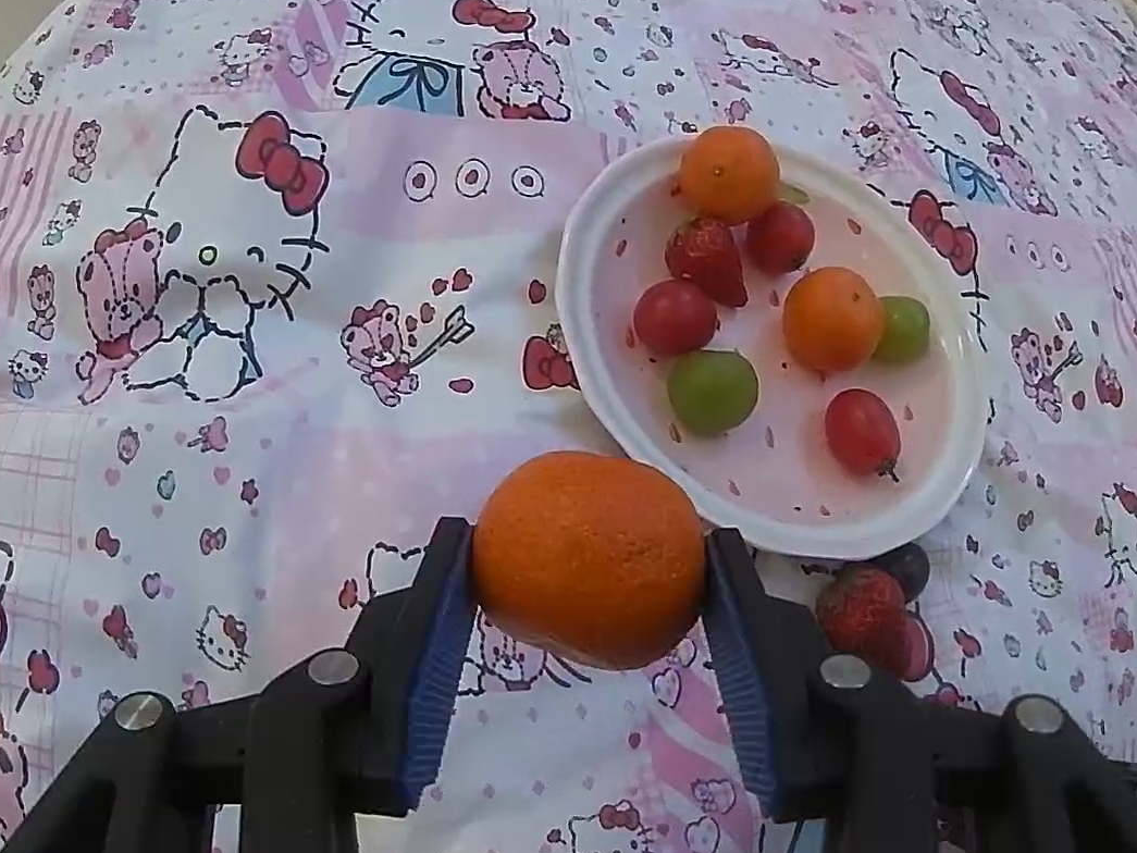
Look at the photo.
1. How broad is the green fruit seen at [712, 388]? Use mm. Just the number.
34
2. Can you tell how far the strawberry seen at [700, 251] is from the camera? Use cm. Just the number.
26.5
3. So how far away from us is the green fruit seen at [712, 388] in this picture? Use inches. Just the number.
9.4
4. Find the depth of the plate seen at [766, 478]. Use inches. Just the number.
9.8
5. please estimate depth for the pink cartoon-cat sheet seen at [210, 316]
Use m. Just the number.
0.220
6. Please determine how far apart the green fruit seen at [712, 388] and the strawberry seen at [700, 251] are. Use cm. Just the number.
6.0
